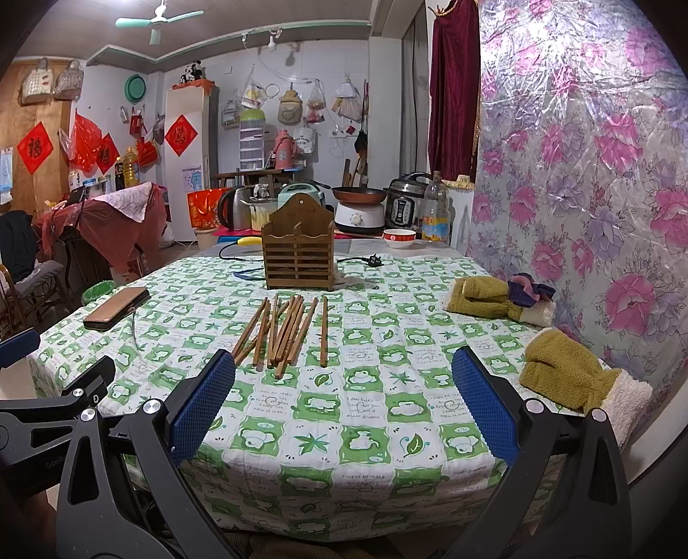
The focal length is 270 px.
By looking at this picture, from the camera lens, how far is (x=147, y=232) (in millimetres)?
1698

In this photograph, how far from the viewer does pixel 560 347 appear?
0.774ft

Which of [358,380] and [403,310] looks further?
[403,310]

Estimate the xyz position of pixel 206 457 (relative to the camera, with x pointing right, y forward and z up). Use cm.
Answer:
(-12.0, 16.5, -15.8)

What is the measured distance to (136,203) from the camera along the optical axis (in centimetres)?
142.8

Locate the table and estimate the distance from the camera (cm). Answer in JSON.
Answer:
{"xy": [430, 485], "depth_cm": 16.3}

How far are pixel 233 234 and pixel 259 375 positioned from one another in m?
1.05

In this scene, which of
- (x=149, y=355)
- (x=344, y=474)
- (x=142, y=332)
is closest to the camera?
(x=344, y=474)

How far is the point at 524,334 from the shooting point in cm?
35.5

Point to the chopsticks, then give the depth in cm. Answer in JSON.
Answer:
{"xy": [283, 330], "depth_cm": 37.4}

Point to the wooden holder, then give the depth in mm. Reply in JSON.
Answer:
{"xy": [297, 250], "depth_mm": 525}

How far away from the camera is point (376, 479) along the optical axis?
0.17m

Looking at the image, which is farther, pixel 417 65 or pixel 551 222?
pixel 417 65

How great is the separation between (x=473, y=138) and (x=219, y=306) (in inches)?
35.36

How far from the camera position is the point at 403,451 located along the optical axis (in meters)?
0.19

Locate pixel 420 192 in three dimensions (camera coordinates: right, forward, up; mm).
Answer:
(323, 1060, 350)

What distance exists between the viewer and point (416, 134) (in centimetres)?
220.6

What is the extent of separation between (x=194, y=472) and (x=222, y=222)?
122.5 centimetres

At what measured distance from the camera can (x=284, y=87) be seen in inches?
84.72

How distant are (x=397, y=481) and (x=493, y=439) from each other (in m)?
0.15
